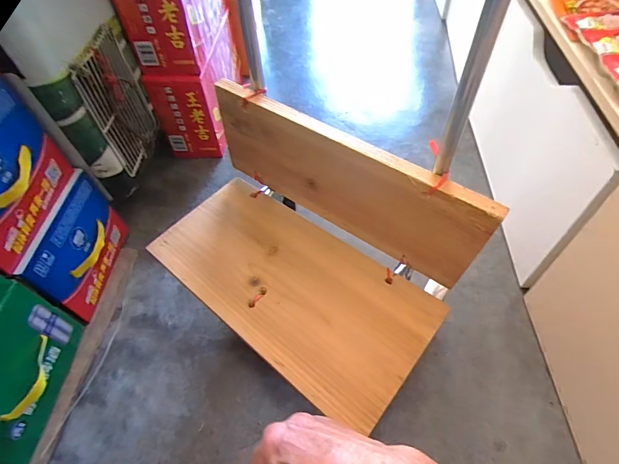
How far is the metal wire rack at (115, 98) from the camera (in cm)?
66.4
